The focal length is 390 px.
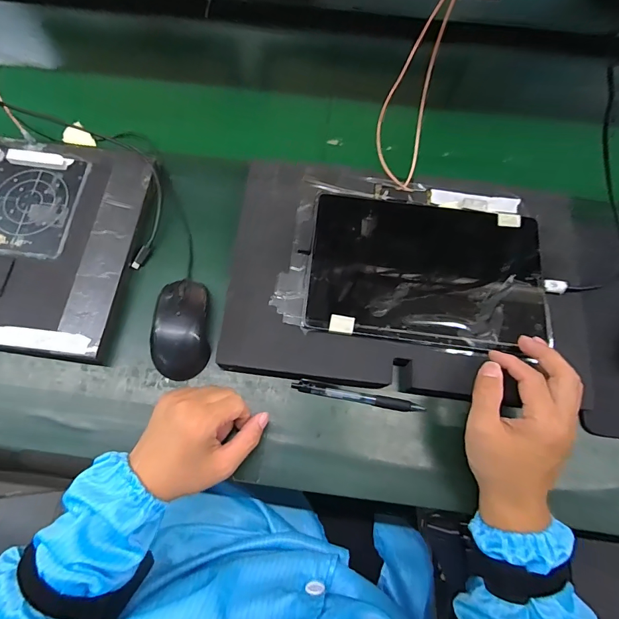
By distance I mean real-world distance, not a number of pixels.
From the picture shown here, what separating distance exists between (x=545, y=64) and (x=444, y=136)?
20.1 cm

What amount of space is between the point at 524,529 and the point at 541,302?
0.755 feet

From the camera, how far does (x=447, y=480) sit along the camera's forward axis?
1.340 feet

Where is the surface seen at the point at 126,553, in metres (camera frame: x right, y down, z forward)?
(-0.159, 0.212, 0.318)

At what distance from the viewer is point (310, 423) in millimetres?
410

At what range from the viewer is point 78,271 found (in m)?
0.407

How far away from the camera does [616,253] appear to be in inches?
19.51

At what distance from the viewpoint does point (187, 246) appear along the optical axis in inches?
18.12

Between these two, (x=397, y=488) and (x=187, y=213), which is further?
(x=187, y=213)

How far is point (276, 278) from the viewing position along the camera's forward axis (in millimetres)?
430

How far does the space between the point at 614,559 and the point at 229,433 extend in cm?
66.6

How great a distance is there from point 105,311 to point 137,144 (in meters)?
0.246

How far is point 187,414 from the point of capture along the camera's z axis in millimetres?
331

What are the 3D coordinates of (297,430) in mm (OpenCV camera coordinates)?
(-15, 128, 407)

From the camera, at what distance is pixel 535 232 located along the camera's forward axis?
478mm

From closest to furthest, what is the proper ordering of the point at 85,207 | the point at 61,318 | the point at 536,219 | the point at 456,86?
1. the point at 61,318
2. the point at 85,207
3. the point at 536,219
4. the point at 456,86

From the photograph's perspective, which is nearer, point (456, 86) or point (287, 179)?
point (287, 179)

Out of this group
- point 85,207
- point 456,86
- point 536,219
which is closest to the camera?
point 85,207

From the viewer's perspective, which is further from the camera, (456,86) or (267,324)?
(456,86)

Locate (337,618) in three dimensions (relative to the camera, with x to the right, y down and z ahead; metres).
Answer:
(0.022, 0.278, 0.349)

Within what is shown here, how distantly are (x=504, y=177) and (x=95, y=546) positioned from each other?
607 mm

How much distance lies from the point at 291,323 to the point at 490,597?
306 mm

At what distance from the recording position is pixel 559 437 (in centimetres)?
34.5
